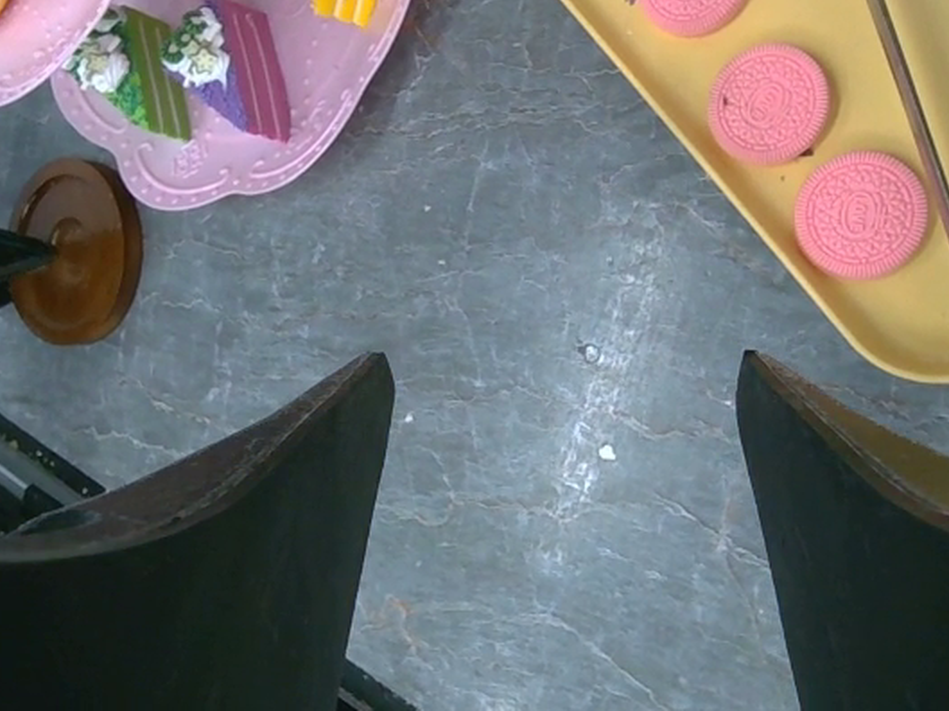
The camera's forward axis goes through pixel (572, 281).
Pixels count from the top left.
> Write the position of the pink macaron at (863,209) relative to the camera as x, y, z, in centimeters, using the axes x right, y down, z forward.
(10.1, -2.5, 26.7)
